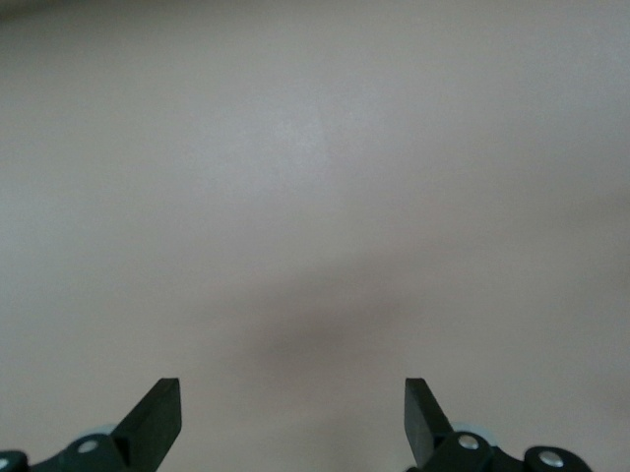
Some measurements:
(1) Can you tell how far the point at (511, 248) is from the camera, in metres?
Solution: 0.582 metres
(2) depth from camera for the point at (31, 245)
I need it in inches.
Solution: 22.2 inches
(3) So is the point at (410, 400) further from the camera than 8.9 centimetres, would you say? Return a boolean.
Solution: true
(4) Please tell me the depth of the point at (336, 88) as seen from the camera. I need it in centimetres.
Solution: 54.7 centimetres
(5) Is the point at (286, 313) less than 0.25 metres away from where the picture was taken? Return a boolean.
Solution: false
